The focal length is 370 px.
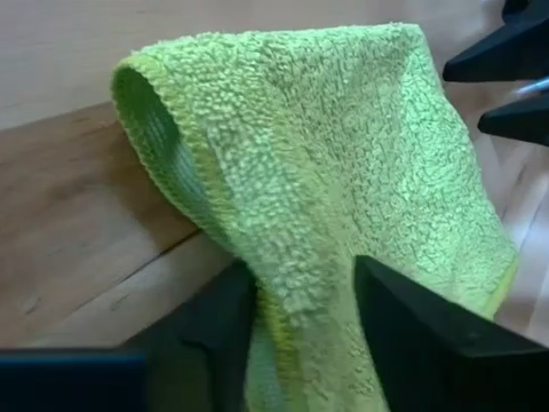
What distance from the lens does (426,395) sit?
6.7 centimetres

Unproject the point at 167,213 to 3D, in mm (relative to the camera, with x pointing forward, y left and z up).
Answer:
(103, 30, -2)

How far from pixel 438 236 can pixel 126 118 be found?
0.458 ft

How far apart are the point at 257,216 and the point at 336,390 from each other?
58mm

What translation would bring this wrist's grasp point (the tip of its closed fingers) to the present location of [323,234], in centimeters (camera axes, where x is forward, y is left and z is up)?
(-0.2, -0.3, 1.2)

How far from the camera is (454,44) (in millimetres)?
259

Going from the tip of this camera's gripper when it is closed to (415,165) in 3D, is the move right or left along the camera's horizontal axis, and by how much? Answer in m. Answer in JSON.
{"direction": "right", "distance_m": 0.055}

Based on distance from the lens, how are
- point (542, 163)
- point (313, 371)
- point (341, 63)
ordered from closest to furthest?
point (313, 371)
point (341, 63)
point (542, 163)

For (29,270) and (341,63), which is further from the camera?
(341,63)

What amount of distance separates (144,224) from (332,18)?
130mm

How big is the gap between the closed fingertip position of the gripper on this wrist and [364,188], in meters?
0.049

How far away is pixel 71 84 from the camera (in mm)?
92

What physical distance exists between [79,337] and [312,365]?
5.9cm

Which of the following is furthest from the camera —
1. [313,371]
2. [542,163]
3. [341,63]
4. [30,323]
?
[542,163]

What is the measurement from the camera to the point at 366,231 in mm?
139

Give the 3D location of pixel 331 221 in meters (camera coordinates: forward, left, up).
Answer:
(0.116, -0.018, -0.005)

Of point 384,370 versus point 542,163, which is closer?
point 384,370

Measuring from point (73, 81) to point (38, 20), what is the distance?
1.6cm

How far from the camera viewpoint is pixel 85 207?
9.0cm

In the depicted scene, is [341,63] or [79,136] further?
[341,63]

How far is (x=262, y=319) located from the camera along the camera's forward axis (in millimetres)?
96

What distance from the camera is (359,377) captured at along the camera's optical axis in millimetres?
114

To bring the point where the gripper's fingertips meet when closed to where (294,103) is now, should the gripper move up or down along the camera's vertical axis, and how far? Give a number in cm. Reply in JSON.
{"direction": "up", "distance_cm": 5.2}

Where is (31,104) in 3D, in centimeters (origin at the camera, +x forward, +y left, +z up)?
(8.6, 5.7, 2.4)

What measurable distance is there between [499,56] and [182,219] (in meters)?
0.214

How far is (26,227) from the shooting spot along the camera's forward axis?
81mm

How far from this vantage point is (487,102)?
28.0cm
